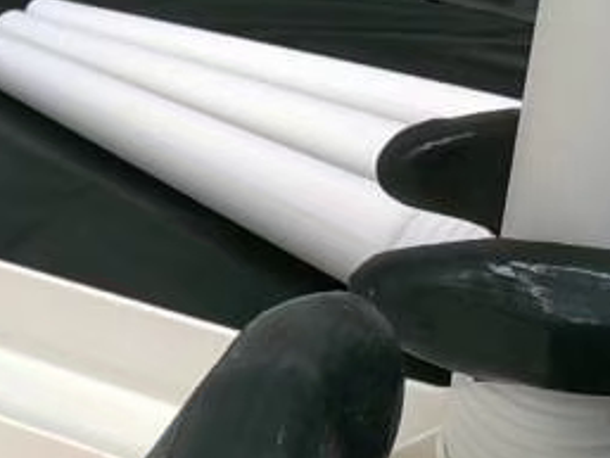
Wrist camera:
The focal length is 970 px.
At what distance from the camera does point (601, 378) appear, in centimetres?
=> 16.3 centimetres, roughly.
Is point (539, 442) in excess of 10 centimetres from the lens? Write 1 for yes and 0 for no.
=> 1
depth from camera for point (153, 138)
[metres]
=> 0.377 metres from the camera.
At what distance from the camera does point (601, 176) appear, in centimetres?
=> 16.1 centimetres.
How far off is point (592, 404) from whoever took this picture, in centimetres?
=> I'd say 17.3 centimetres.
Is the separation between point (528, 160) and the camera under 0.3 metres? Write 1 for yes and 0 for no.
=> 1
